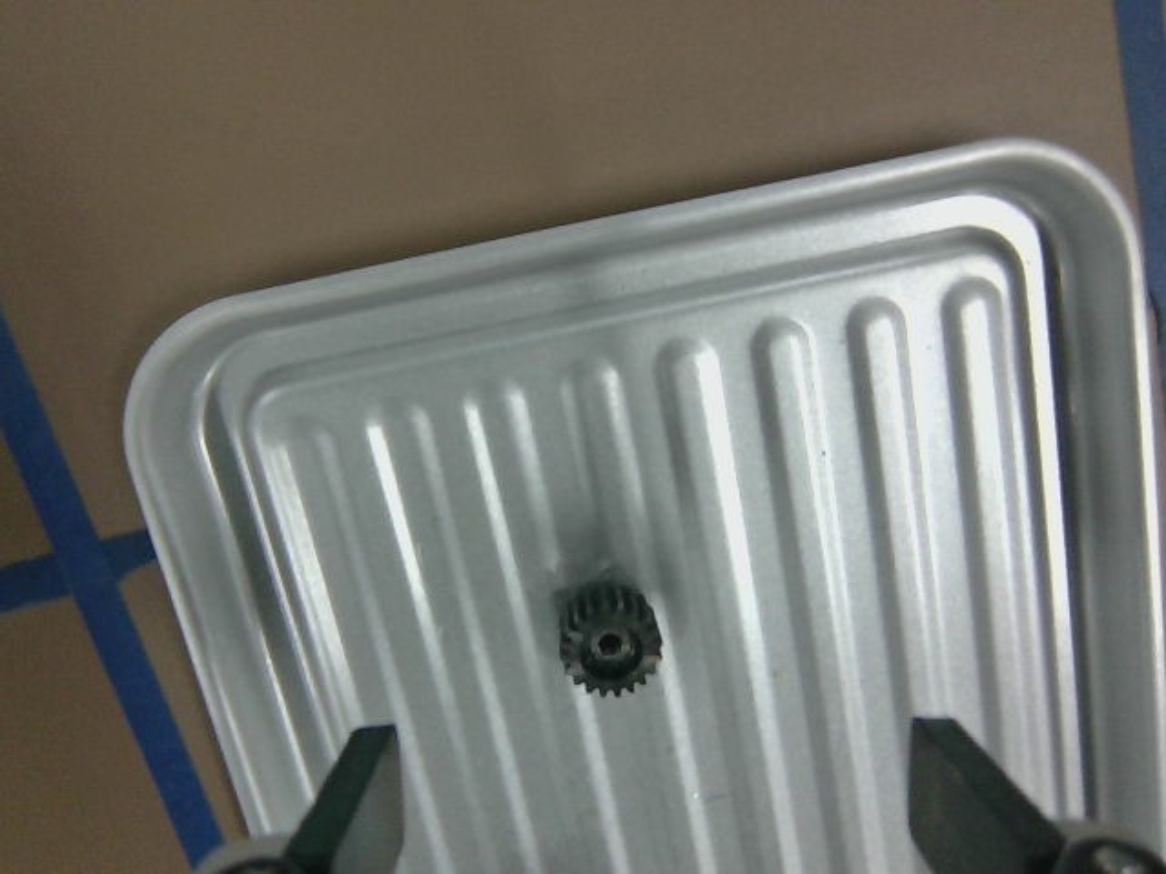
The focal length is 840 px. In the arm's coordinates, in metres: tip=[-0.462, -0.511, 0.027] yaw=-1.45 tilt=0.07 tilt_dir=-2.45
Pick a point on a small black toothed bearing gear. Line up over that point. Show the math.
Small black toothed bearing gear: at (609, 632)
Spot straight below the gripper: (636, 679)
Error right in the image ≈ -0.007 m
Error up in the image ≈ 0.015 m
Image right, in the arm's axes = (cos(yaw), sin(yaw)) = (cos(-1.45), sin(-1.45)) = (0.121, -0.993)
Image up, in the arm's axes = (-sin(yaw), cos(yaw)) = (0.993, 0.121)
Move = error right × image right + error up × image up = -0.007 × (0.121, -0.993) + 0.015 × (0.993, 0.121) = (0.014, 0.009) m
New position = tip + move = (-0.462, -0.511) + (0.014, 0.009) = (-0.448, -0.502) m
Distance to move = √(0.014² + 0.009²) = 0.017 m
Lined up before the move (within 0.02 m)? 0.017 < 0.02, so yes
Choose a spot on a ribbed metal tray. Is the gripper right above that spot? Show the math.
Ribbed metal tray: at (840, 405)
Spot straight below the gripper: (636, 679)
Error right in the image ≈ 0.044 m
Error up in the image ≈ 0.061 m
Image right, in the arm's axes = (cos(yaw), sin(yaw)) = (cos(-1.45), sin(-1.45)) = (0.121, -0.993)
Image up, in the arm's axes = (-sin(yaw), cos(yaw)) = (0.993, 0.121)
Move = error right × image right + error up × image up = 0.044 × (0.121, -0.993) + 0.061 × (0.993, 0.121) = (0.066, -0.036) m
New position = tip + move = (-0.462, -0.511) + (0.066, -0.036) = (-0.396, -0.547) m
Distance to move = √(0.066² + (-0.036)²) = 0.075 m
Lined up (within 0.02 m)? 0.075 ≥ 0.02, so no
